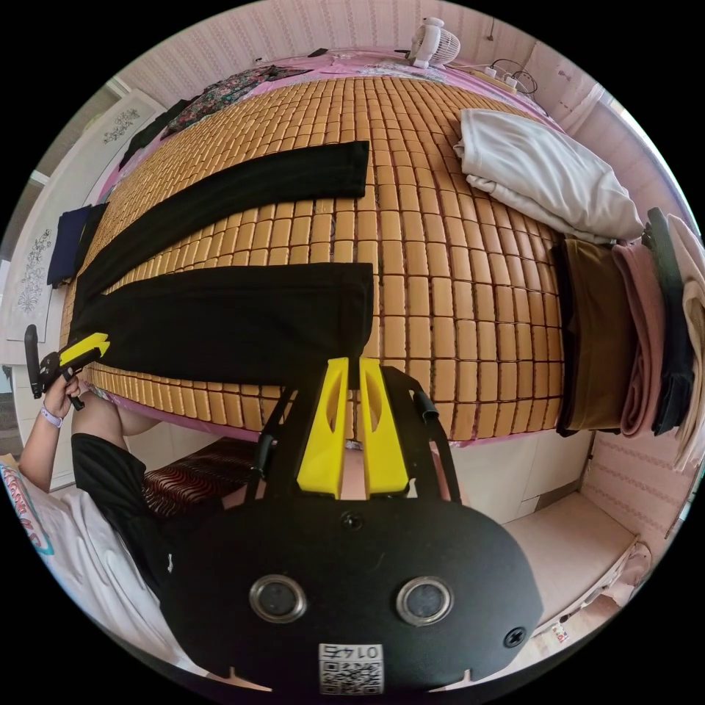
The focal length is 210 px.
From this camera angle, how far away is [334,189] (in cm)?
18.8

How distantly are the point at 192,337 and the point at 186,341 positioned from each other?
0.010m

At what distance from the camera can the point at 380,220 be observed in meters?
0.189

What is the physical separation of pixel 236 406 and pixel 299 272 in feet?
0.508

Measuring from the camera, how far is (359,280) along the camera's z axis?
0.608 ft

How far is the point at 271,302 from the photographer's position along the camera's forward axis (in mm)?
191

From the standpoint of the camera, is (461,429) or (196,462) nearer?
(461,429)

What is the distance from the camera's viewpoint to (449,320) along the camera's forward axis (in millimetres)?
182

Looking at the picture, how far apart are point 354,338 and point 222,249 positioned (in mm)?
200

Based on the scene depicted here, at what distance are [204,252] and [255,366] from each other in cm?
17.7

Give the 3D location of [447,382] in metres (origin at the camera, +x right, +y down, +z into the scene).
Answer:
(0.089, 0.022, 0.181)

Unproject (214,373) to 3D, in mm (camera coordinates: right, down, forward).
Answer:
(-153, 16, 196)

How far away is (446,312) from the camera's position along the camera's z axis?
0.600ft

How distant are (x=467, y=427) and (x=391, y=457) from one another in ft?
0.514

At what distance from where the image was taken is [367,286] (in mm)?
186

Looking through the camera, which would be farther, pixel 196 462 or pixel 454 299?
pixel 196 462

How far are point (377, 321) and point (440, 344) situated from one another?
0.063 m

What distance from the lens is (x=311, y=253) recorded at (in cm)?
19.4

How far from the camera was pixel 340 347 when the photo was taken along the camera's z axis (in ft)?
0.628

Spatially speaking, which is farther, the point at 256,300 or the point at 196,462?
the point at 196,462

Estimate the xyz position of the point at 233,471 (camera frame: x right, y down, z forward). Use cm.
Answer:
(-29.3, 27.3, 40.9)
